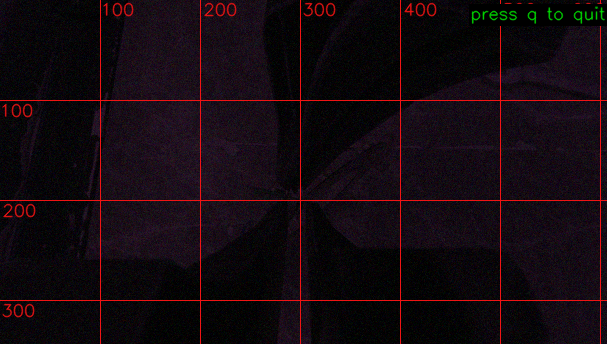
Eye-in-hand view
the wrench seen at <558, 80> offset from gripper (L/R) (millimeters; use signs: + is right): 260
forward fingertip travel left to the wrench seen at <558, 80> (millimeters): 191
